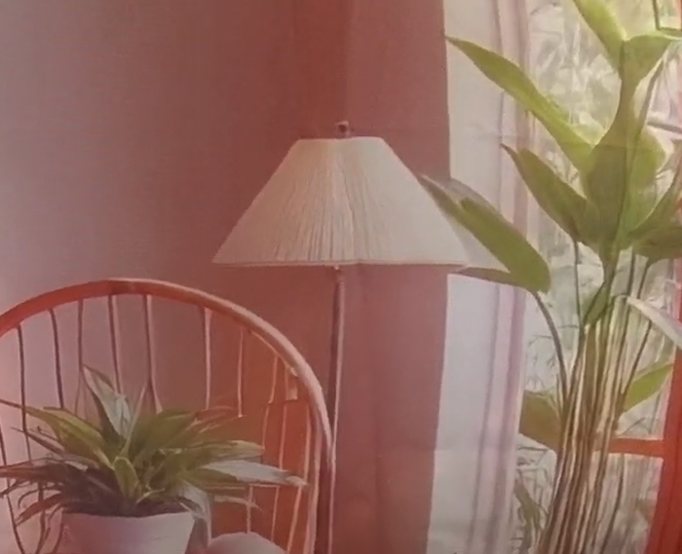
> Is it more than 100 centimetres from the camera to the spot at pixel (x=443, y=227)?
no
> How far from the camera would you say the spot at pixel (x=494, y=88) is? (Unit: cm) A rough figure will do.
Somewhere near 69 centimetres.
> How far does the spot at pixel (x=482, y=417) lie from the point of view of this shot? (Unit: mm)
Roughly 759 millimetres from the viewpoint.
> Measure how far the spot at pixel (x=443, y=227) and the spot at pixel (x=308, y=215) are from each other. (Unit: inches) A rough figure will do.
Around 5 inches.
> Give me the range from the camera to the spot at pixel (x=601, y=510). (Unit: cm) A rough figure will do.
It's 79 centimetres away.
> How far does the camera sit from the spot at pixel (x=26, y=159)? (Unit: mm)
I'd say 642 millimetres.
